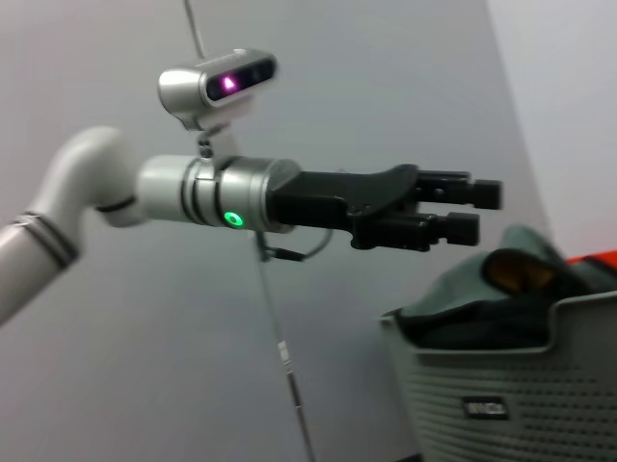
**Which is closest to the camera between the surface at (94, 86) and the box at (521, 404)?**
The box at (521, 404) sits closer.

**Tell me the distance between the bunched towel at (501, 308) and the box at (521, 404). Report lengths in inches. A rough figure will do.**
Straight line: 3 in.

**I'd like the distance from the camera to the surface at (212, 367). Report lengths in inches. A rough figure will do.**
The camera is 27 in from the surface at (212, 367).

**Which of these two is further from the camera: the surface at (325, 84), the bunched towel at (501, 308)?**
That's the surface at (325, 84).

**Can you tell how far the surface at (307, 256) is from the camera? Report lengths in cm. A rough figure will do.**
Looks like 71 cm.

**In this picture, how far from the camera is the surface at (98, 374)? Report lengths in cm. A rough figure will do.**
The surface at (98, 374) sits about 66 cm away.

